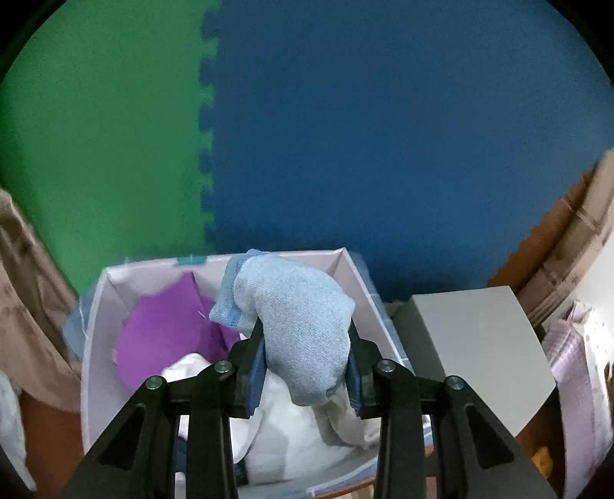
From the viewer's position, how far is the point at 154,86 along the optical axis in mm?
210

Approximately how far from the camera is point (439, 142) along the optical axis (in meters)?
0.330

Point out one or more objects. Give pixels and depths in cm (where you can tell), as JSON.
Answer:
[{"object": "white shoebox", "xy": [96, 346]}, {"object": "underwear", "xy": [303, 326], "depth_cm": 9.2}]

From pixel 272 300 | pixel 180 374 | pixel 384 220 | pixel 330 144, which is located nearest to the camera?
pixel 272 300

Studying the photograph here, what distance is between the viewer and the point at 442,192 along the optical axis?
415 mm

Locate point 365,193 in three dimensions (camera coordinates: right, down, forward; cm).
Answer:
(10.8, -12.0, 40.3)

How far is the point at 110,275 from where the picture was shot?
19.2 centimetres

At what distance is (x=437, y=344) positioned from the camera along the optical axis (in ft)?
1.244

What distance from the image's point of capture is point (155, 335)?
164 millimetres

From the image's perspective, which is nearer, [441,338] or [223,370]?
[223,370]

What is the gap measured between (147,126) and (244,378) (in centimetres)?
37.4

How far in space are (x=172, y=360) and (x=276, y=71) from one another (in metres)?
0.341

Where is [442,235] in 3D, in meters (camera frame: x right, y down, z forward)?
(0.337, -0.062, 0.510)

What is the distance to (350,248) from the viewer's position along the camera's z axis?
19.71 inches

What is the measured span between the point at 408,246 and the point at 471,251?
0.249 m

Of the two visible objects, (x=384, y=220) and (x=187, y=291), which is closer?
(x=187, y=291)

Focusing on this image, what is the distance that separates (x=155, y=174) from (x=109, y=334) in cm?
26.8

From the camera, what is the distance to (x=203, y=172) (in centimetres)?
33.8
